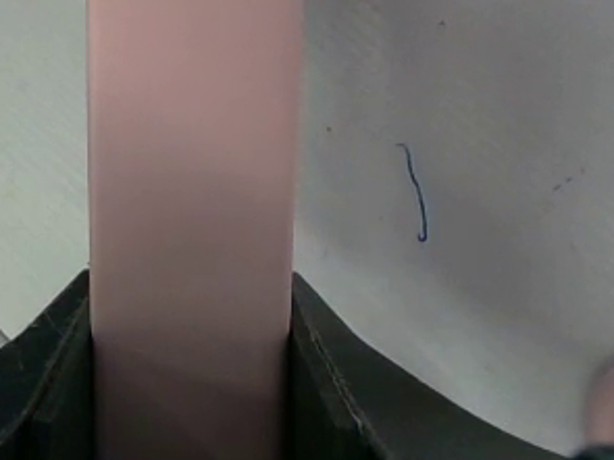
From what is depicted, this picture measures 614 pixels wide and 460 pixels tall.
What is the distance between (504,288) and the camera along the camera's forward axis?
193mm

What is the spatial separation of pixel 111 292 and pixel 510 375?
121mm

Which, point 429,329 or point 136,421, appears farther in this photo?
point 429,329

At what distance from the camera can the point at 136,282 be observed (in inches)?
4.19

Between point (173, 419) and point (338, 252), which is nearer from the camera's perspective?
point (173, 419)

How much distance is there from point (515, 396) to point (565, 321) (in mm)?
23

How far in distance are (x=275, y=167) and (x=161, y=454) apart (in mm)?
43

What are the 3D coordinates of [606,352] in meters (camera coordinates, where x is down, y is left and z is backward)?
(0.026, -0.064, -0.189)

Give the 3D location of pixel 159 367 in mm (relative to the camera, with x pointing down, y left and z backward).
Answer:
(18, 20, -110)

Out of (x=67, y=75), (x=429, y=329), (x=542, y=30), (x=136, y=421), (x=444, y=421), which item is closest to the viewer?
(x=444, y=421)

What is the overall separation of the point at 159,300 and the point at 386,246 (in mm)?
103

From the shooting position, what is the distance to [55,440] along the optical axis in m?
0.088

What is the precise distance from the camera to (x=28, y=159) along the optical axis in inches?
9.56

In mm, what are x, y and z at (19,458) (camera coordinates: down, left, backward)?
(21, 26, -73)

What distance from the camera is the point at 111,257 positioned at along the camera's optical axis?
0.345 feet

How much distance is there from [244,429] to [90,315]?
27mm

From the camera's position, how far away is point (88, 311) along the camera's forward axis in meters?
0.113

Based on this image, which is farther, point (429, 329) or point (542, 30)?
point (429, 329)

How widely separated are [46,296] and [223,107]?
175 millimetres

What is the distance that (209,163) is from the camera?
0.103 metres

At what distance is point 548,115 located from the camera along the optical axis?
17.8cm

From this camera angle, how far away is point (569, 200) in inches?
7.16

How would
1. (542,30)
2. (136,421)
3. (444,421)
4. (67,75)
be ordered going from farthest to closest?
(67,75), (542,30), (136,421), (444,421)
